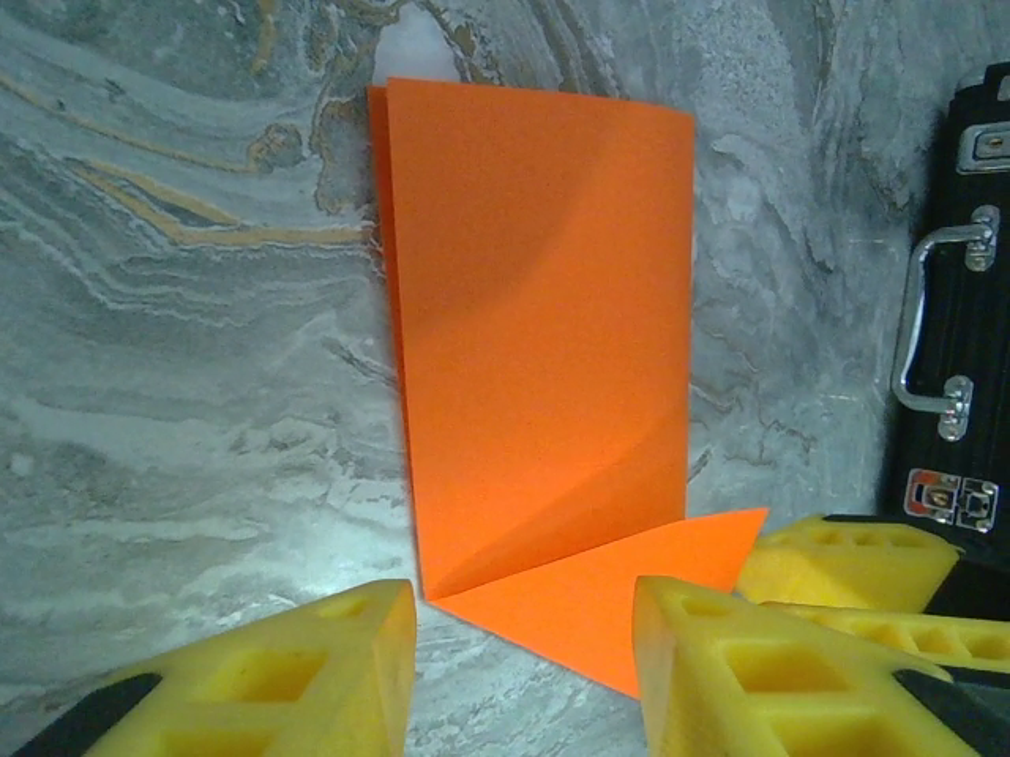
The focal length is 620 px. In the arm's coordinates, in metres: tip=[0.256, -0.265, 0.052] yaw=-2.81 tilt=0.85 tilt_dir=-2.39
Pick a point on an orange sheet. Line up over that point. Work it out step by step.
Orange sheet: pixel (534, 208)
Where the gripper would land: (377, 542)
Offset right in the picture ~ 0.039 m
Offset up in the picture ~ 0.066 m
Picture right, in the arm's axes = (cos(yaw), sin(yaw)) = (cos(-2.81), sin(-2.81)) = (-0.946, -0.326)
Picture up, in the arm's axes = (-sin(yaw), cos(yaw)) = (0.326, -0.946)
Move = offset right * picture right + offset up * picture up = 0.039 * (-0.946, -0.326) + 0.066 * (0.326, -0.946) = (-0.015, -0.075) m
New position = tip + move = (0.256, -0.265) + (-0.015, -0.075) = (0.241, -0.340) m
Distance to move = sqrt((-0.015)**2 + (-0.075)**2) = 0.076 m
Already lined up (within 0.02 m)? 0.076 >= 0.02, so no
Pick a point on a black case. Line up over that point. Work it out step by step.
Black case: pixel (949, 456)
Where the gripper would land: (377, 542)
Offset right in the picture ~ 0.344 m
Offset up in the picture ~ -0.041 m (measured in the arm's xy plane; from this camera angle, the point appears above the landing spot)
Picture right, in the arm's axes = (cos(yaw), sin(yaw)) = (cos(-2.81), sin(-2.81)) = (-0.946, -0.326)
Picture up, in the arm's axes = (-sin(yaw), cos(yaw)) = (0.326, -0.946)
Move = offset right * picture right + offset up * picture up = 0.344 * (-0.946, -0.326) + (-0.041) * (0.326, -0.946) = (-0.339, -0.073) m
New position = tip + move = (0.256, -0.265) + (-0.339, -0.073) = (-0.083, -0.338) m
Distance to move = sqrt((-0.339)**2 + (-0.073)**2) = 0.347 m
Already lined up (within 0.02 m)? 0.347 >= 0.02, so no
